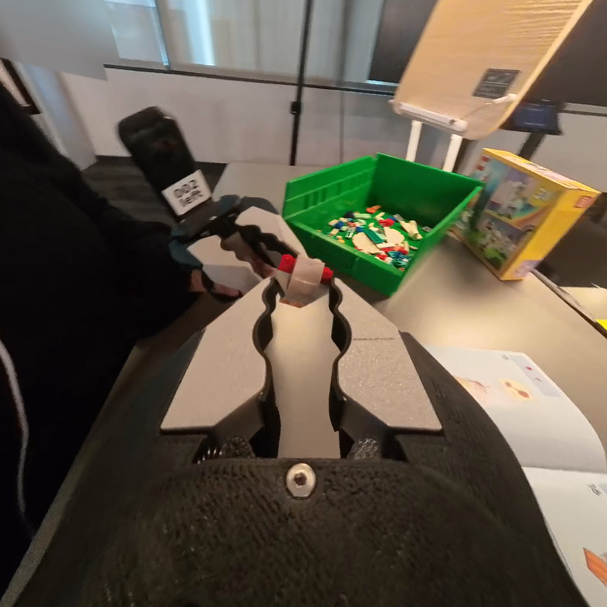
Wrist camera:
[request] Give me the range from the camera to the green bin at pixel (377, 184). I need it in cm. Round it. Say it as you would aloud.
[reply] Fifty-five centimetres.
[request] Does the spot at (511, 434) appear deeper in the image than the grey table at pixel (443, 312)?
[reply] No.
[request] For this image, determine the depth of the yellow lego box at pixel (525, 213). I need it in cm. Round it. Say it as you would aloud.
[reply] Thirty-seven centimetres.
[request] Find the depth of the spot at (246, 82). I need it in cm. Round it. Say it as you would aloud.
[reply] Two hundred twenty-nine centimetres.
